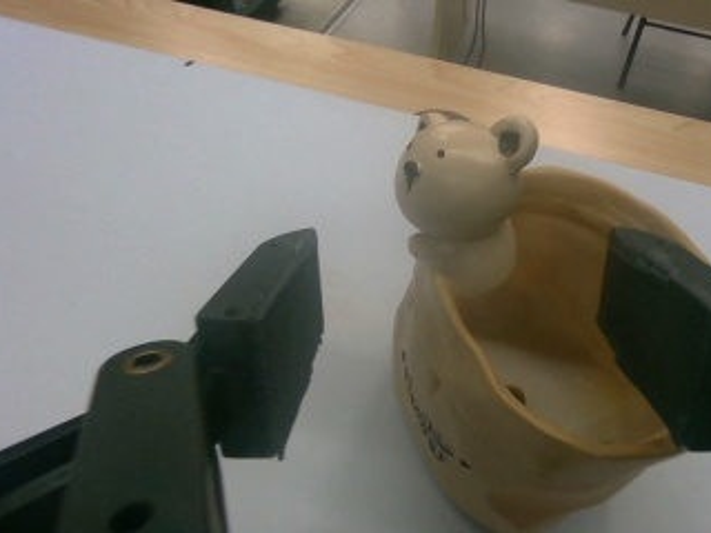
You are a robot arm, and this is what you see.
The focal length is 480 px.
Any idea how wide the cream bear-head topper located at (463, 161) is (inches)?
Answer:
1
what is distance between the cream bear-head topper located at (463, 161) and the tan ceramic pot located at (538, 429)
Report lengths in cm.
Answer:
5
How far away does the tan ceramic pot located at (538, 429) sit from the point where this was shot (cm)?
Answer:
9
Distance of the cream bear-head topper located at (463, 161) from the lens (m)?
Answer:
0.09
